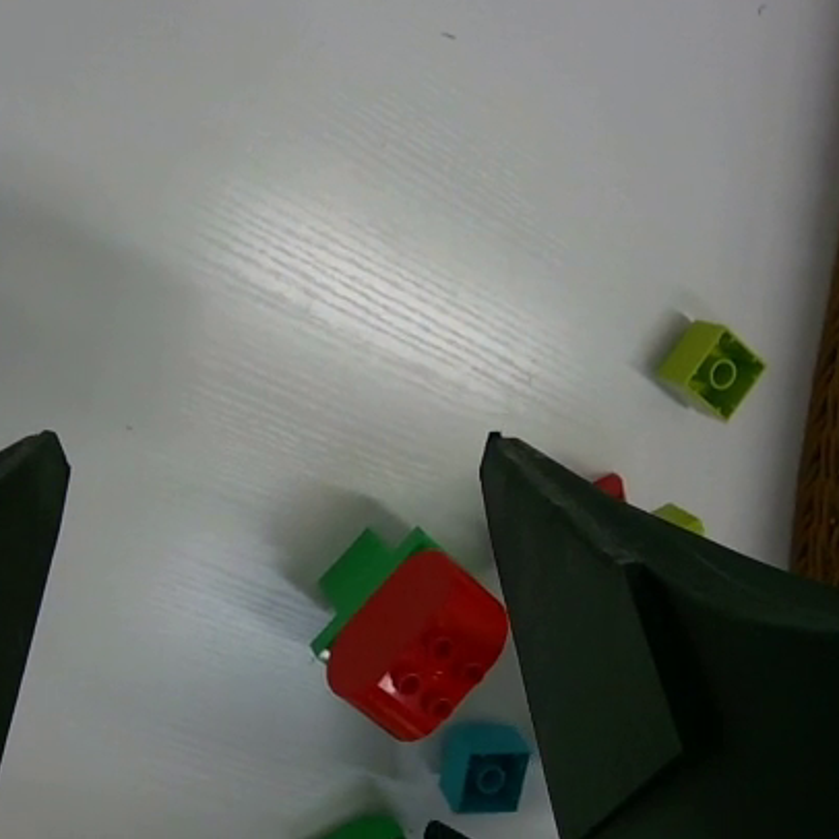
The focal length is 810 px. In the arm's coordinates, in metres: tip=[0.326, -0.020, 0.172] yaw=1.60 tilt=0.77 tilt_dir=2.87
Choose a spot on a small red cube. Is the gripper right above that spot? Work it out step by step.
Small red cube: pixel (420, 643)
Going straight down, the gripper lands at: (170, 338)
Offset right in the picture ≈ 0.072 m
Offset up in the picture ≈ -0.098 m
Picture right, in the arm's axes = (cos(yaw), sin(yaw)) = (cos(1.60), sin(1.60)) = (-0.029, 1.000)
Picture up, in the arm's axes = (-sin(yaw), cos(yaw)) = (-1.000, -0.029)
Move = offset right × picture right + offset up × picture up = 0.072 × (-0.029, 1.000) + (-0.098) × (-1.000, -0.029) = (0.096, 0.075) m
New position = tip + move = (0.326, -0.020) + (0.096, 0.075) = (0.422, 0.055) m
Length of the move = √(0.096² + 0.075²) = 0.122 m
Lined up (within 0.02 m)? 0.122 ≥ 0.02, so no
